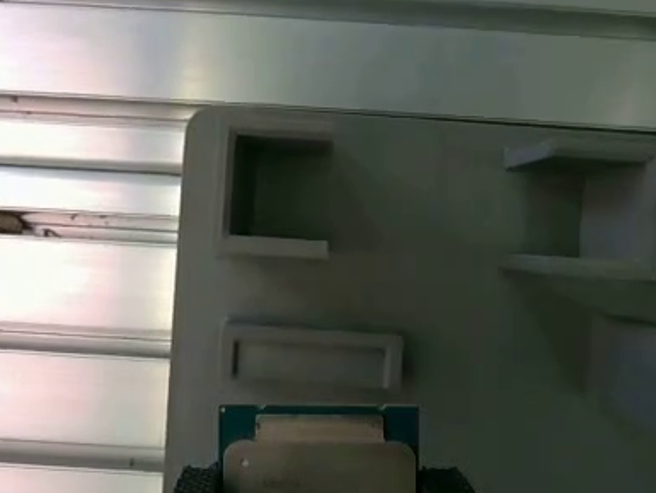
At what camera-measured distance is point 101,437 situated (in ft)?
0.747

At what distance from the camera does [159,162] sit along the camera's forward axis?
0.744ft

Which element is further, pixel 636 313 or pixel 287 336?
pixel 636 313

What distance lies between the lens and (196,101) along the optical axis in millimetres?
226

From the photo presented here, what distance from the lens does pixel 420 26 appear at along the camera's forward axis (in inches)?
9.15

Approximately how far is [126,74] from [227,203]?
7.4 centimetres

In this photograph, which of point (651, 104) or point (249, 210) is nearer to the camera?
point (249, 210)

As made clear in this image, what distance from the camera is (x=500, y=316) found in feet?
0.756

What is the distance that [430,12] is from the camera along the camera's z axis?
232 millimetres

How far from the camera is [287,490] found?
0.142m

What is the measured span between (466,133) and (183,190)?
0.315ft

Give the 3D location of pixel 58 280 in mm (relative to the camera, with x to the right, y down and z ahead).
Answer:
(-92, 12, 225)

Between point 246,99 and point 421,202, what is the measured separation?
6.8 cm

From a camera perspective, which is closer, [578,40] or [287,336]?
[287,336]

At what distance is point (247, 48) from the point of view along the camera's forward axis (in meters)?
0.226

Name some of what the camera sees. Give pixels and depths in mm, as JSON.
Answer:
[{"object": "tabletop", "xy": [60, 297], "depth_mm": 225}, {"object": "grey fixture plate", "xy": [501, 364], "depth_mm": 231}]

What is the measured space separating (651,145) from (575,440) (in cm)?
10.3

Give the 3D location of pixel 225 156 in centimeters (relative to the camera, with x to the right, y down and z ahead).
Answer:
(-2.8, -2.5, 18.3)
